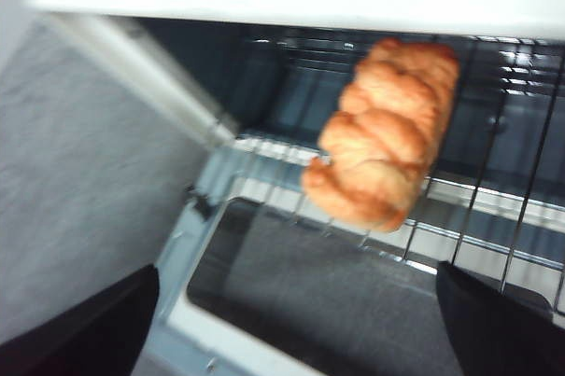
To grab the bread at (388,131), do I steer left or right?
Right
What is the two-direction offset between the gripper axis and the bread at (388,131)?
1.7 inches to the right; 0.8 inches up
